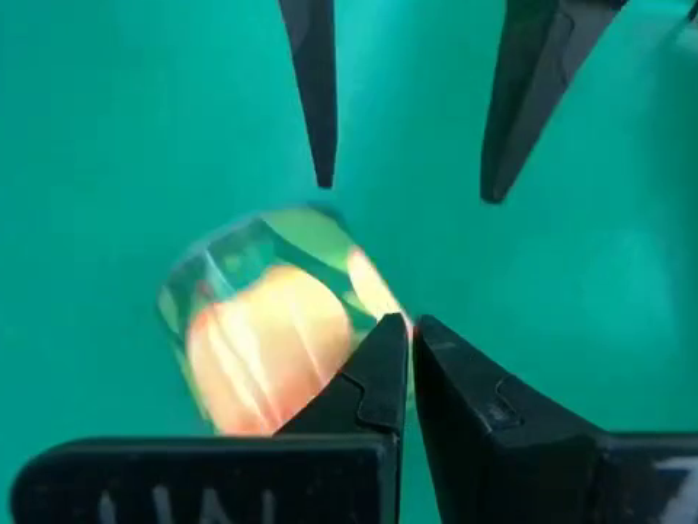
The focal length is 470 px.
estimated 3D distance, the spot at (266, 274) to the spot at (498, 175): 2.9 inches.
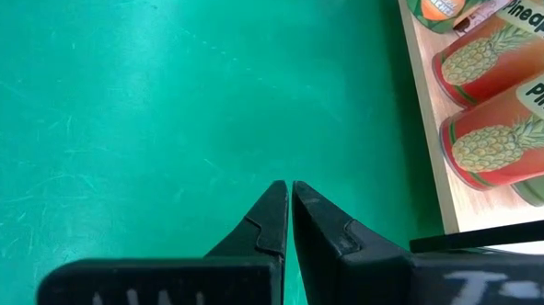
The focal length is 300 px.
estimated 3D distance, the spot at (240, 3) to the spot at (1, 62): 7.3 inches.
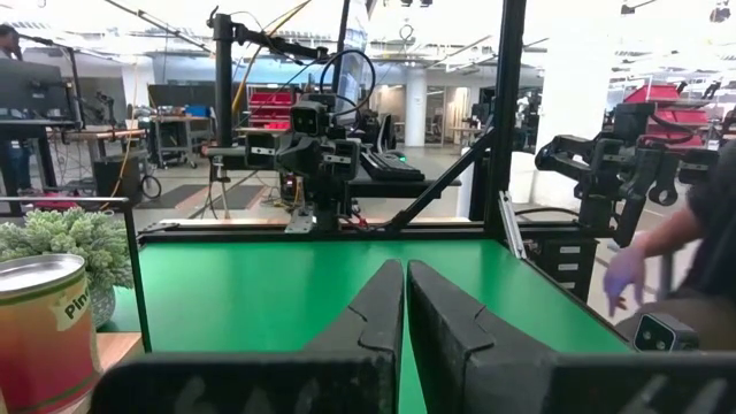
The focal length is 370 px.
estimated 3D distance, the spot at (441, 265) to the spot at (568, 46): 156.1 inches.
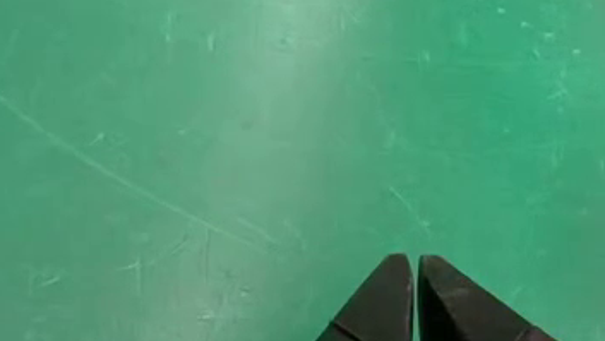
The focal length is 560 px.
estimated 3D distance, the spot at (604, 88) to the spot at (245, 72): 4.3 inches.
